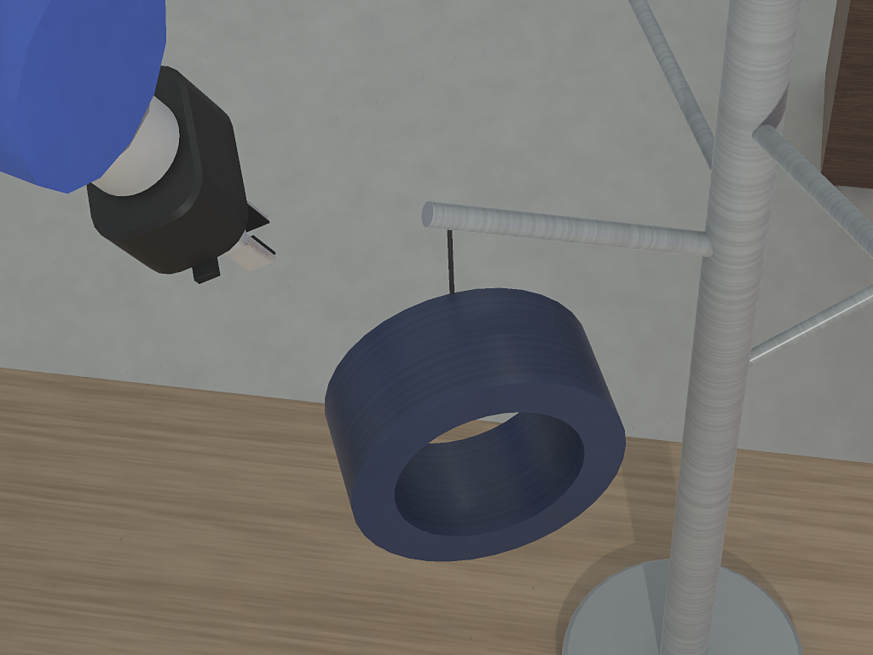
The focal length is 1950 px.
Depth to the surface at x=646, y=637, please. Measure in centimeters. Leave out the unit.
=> 100.6
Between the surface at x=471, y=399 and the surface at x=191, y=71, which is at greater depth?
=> surface at x=191, y=71
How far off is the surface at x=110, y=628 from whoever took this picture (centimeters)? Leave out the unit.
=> 103.7
